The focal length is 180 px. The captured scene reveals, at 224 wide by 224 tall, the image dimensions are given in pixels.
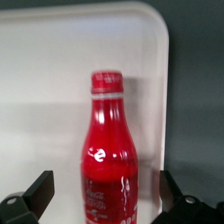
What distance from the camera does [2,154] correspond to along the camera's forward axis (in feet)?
0.767

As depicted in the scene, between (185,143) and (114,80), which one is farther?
(185,143)

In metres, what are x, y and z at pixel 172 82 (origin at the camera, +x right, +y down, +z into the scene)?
(0.063, -0.031, 0.186)

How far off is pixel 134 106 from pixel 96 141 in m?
0.061

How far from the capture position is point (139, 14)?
186 millimetres

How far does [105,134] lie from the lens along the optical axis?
161 mm

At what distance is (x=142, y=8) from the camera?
0.184 m

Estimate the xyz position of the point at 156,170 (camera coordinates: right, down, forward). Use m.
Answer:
(0.049, 0.065, 0.197)

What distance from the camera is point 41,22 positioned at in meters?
0.208

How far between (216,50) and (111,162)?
0.490 ft

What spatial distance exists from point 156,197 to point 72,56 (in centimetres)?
18.6

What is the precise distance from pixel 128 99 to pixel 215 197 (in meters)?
0.140

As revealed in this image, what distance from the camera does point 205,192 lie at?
18.9cm

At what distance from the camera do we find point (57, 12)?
0.202m

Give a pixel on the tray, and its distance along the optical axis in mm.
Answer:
(35, 70), 214 mm

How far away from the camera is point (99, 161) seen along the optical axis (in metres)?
0.158

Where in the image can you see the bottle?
(109, 154)

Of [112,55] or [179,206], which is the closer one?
[179,206]
